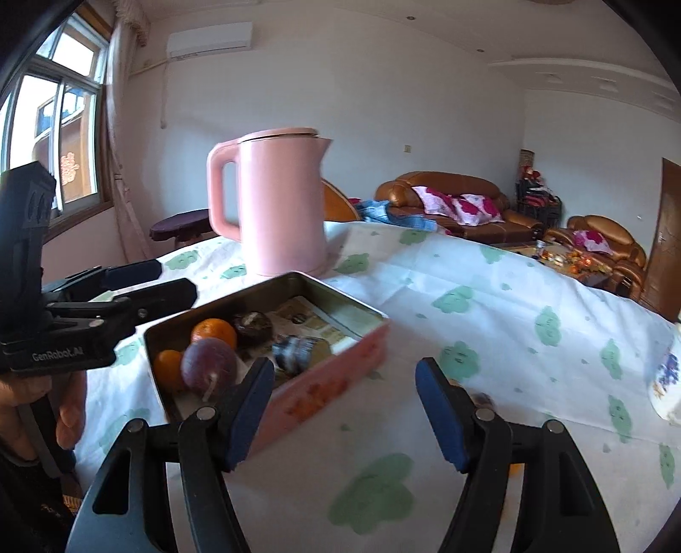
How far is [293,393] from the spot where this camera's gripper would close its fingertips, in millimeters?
59

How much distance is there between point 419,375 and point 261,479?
5.10 inches

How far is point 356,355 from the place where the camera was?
8.02 inches

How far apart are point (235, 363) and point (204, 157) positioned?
7.901ft

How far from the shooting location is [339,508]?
4.82 inches

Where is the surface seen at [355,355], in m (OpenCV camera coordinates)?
(0.009, 0.050, 0.203)

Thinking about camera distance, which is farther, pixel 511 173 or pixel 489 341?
pixel 511 173

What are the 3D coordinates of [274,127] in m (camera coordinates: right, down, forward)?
(-0.642, -1.526, 2.002)

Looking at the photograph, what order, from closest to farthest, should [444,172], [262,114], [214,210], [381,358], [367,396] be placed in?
1. [367,396]
2. [381,358]
3. [214,210]
4. [262,114]
5. [444,172]

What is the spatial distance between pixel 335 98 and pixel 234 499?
2826 mm

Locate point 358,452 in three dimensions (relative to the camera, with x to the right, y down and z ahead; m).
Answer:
(0.010, 0.113, 0.161)

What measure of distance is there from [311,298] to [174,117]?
2489mm

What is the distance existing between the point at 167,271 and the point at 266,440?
377 millimetres

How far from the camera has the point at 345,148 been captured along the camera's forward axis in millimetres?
2347

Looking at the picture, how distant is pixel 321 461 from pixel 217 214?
0.384 m

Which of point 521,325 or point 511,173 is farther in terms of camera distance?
point 511,173

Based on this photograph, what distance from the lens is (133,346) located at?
0.784ft

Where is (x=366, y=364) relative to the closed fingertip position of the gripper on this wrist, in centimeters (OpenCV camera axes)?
(1.8, 2.5, 9.1)

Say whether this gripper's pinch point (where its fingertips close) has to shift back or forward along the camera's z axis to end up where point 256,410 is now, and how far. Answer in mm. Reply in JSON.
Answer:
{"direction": "back", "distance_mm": 40}

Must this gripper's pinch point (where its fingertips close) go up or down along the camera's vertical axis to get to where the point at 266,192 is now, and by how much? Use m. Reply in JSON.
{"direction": "up", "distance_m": 0.173}

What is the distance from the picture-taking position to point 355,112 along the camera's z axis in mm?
2193

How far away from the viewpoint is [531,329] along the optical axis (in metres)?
0.278

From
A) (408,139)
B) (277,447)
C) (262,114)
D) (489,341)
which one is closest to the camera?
(277,447)

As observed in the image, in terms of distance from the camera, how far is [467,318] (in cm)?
30.5

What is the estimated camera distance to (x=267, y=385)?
0.341ft

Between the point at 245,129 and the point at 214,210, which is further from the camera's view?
the point at 245,129

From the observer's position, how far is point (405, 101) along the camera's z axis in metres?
2.298
